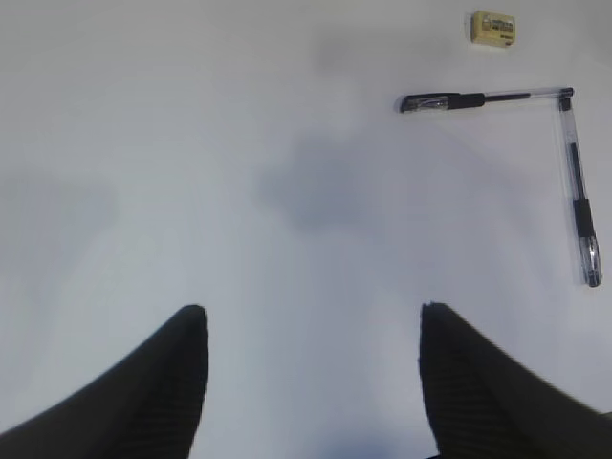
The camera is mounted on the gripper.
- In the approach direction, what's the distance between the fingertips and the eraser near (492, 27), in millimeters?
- 297 mm more.
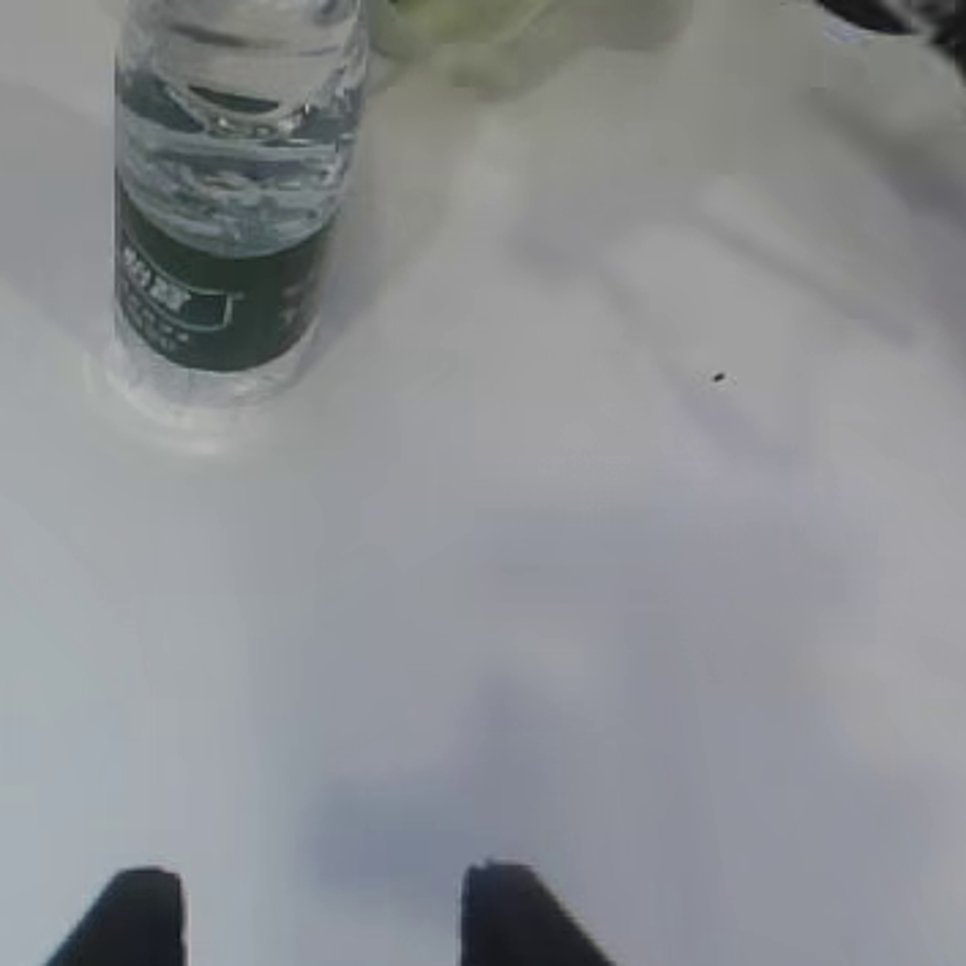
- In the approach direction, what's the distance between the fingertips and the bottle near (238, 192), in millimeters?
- 221 mm more.
